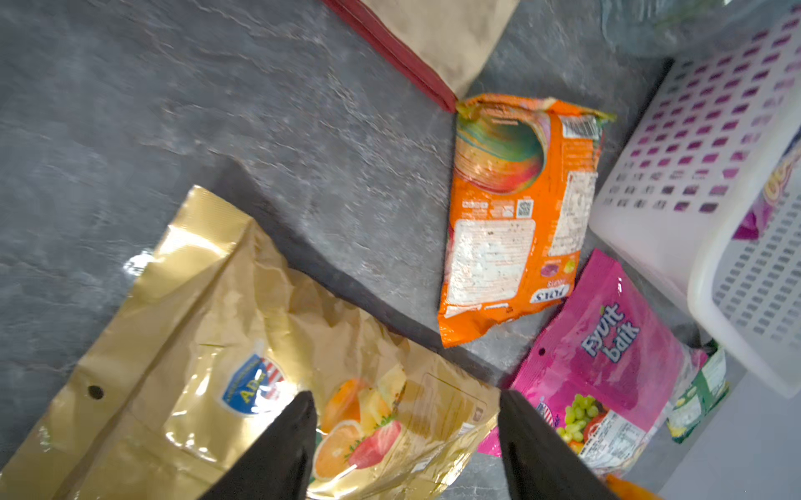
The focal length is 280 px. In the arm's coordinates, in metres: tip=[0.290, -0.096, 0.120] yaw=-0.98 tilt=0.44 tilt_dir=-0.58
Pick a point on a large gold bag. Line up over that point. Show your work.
Large gold bag: pixel (217, 346)
Going straight down, the gripper lands at: (339, 280)
Error right in the image ~ -0.067 m
Error up in the image ~ -0.008 m
Image right, in the arm's axes = (cos(yaw), sin(yaw)) = (cos(-0.98), sin(-0.98)) = (0.557, -0.830)
Image up, in the arm's axes = (-sin(yaw), cos(yaw)) = (0.830, 0.557)
Move = error right * image right + error up * image up = -0.067 * (0.557, -0.830) + (-0.008) * (0.830, 0.557) = (-0.044, 0.051) m
Target = tip + move = (0.290, -0.096) + (-0.044, 0.051) = (0.246, -0.045) m
Distance to move = sqrt((-0.044)**2 + 0.051**2) = 0.067 m
Lined up to begin with (within 0.02 m)? 0.067 >= 0.02, so no
